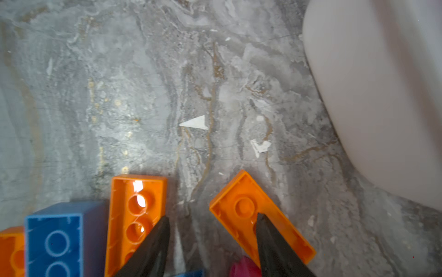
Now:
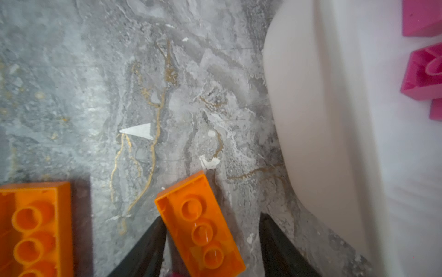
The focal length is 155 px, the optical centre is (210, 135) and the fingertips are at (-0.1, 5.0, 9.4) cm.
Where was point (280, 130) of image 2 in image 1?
[330, 106]
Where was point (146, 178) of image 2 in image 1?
[204, 165]
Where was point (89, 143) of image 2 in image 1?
[156, 138]
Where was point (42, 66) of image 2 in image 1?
[118, 80]
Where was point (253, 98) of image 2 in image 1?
[296, 80]
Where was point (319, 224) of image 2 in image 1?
[388, 203]
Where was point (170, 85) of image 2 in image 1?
[218, 79]
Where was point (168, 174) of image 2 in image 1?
[224, 160]
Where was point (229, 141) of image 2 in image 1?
[278, 123]
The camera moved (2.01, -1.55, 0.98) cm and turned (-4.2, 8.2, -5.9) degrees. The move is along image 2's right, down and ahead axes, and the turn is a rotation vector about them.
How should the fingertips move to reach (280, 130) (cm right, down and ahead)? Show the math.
Match in image 1: (330, 106)
Lens distortion: small
With the camera's turn undone = (330, 106) rotated by (4.2, -8.2, 5.9) degrees = (302, 108)
Shift in x = 302 - 280 = 22 px
Pixels from centre = 302 - 210 = 92 px
Depth = (focal length · move right - pixels from centre · move ahead) / shift = (155 · 2.01 - 92 · 0.98) / 22 = (311.55 - 90.16) / 22 = 221.39 / 22 = 10.1 cm
Right of the camera = (x - centre x) · depth / focal length = (280 - 210) · 10.1 / 155 = 4.6 cm
Down from the camera = (y - centre y) · depth / focal length = (130 - 135) · 10.1 / 155 = -0.3 cm
From the fingertips = (right, down, depth) - fingertips = (4.6, -0.3, 10.1) - (-0.1, 5.0, 9.4) = (4.7, -5.3, 0.7) cm
Between the fingers? no
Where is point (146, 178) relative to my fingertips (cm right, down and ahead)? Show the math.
Match in image 1: (204, 165)
Lens distortion: small
With the camera's turn undone = (204, 165) rotated by (4.2, -8.2, 5.9) degrees = (179, 152)
Shift in x = 179 - 146 = 33 px
Pixels from centre = 179 - 210 = -31 px
Depth = (focal length · move right - pixels from centre · move ahead) / shift = (155 · 2.01 - (-31) · 0.98) / 33 = (311.55 - (-30.38)) / 33 = 341.93 / 33 = 10.4 cm
Right of the camera ≈ -4.3 cm
Down from the camera ≈ 2.7 cm
From the fingertips = (right, down, depth) - fingertips = (-4.3, 2.7, 10.4) - (-0.1, 5.0, 9.4) = (-4.2, -2.3, 1.0) cm
Between the fingers? no
